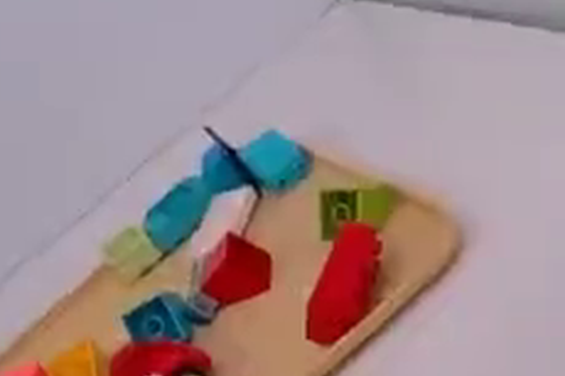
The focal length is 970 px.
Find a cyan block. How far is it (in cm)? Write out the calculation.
Location: (160, 315)
Edge pixels: (124, 317), (190, 317)
Size in pixels = 190 - 124 = 66 px
Actual size ≈ 4.1 cm
Distance from the camera = focal length * actual size / size in pixels = 970 * 4.1 / 66 = 60.3 cm
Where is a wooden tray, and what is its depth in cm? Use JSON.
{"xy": [271, 364], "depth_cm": 53.3}
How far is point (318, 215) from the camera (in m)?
0.621
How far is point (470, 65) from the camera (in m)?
0.674
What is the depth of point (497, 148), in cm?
58.5
